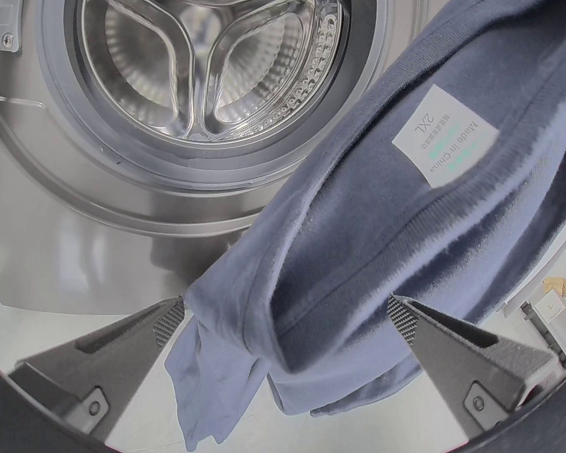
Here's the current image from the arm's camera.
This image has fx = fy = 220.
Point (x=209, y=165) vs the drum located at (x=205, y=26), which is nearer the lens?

point (x=209, y=165)

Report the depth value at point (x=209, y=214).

approx. 26.0 centimeters

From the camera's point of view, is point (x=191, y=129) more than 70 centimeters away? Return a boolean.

false

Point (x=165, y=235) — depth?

approx. 24.4 centimeters

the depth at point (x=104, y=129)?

approx. 14.2 centimeters

